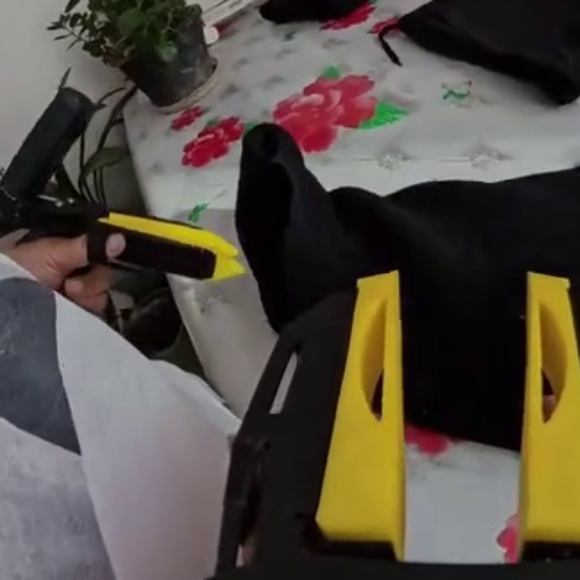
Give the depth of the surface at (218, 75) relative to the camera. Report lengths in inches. 37.2in
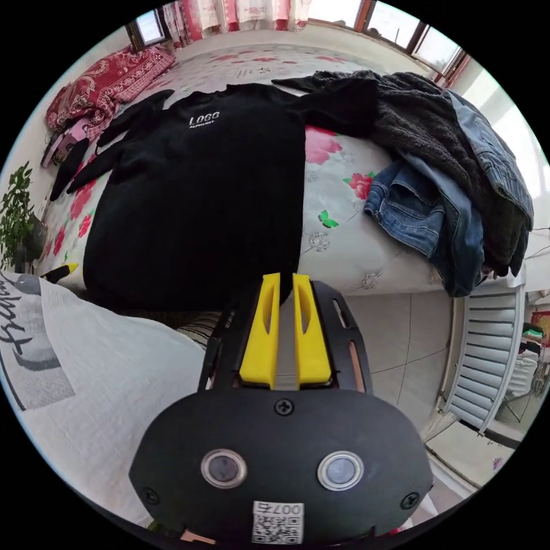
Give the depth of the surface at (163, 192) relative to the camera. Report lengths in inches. 11.5in
